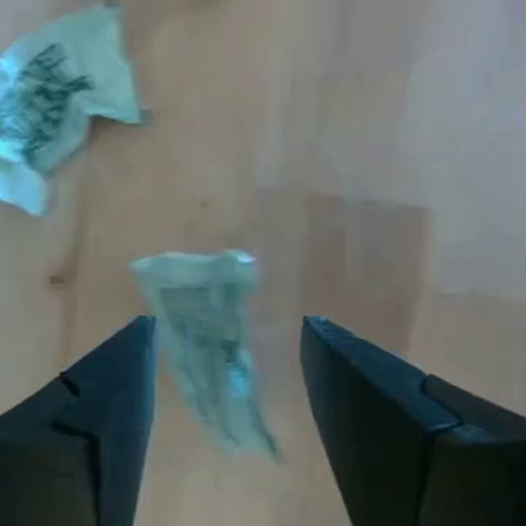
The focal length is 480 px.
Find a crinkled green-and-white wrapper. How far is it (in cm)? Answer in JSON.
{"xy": [59, 79], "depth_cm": 12.0}
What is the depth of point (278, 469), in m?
0.12
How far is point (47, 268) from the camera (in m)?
0.13
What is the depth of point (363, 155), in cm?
11.6
